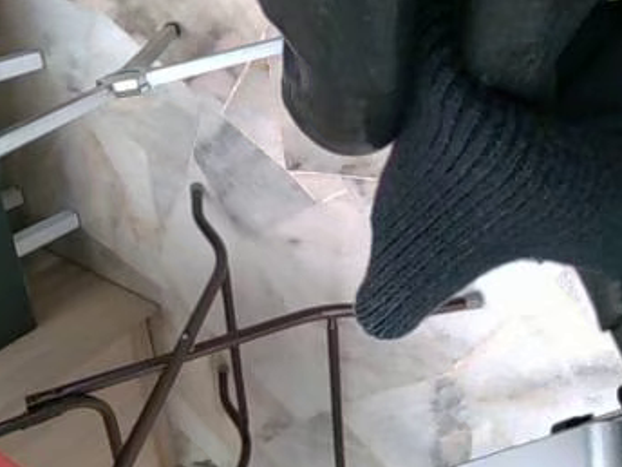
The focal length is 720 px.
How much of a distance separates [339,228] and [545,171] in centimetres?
109.3

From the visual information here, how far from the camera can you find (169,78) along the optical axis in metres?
0.929

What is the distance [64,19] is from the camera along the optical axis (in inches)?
53.58

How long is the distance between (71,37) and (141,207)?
0.351 m

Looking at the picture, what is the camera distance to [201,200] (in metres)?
1.296

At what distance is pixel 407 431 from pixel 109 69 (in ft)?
2.810

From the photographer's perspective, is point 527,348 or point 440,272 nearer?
point 440,272

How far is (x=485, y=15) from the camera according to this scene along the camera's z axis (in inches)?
2.55

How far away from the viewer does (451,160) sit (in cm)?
7.7

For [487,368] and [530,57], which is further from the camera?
[487,368]

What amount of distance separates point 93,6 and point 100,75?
131mm

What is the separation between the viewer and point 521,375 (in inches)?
42.25

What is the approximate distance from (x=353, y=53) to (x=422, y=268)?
3.3cm

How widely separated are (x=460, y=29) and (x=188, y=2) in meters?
1.159

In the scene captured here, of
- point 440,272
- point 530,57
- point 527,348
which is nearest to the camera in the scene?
point 530,57

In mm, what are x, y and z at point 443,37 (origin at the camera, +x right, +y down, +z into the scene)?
(14, -20, 72)

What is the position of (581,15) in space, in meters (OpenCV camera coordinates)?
(0.026, -0.021, 0.065)

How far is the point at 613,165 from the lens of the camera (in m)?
0.082

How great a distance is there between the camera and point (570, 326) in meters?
0.984

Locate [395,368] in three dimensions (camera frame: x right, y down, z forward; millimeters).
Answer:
(146, 231, 1239)

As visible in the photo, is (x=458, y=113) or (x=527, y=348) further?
(x=527, y=348)

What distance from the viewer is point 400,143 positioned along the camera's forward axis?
0.083 meters

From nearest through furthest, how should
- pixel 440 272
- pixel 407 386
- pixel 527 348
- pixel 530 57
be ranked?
pixel 530 57
pixel 440 272
pixel 527 348
pixel 407 386
